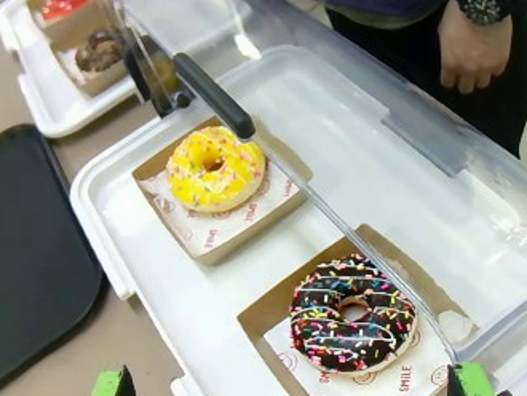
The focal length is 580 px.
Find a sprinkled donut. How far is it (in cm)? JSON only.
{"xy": [361, 345], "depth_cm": 39.8}
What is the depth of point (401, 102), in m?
0.526
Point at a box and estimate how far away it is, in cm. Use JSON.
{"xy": [208, 237], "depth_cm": 50.8}
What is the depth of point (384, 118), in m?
0.534
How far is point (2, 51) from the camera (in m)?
0.836
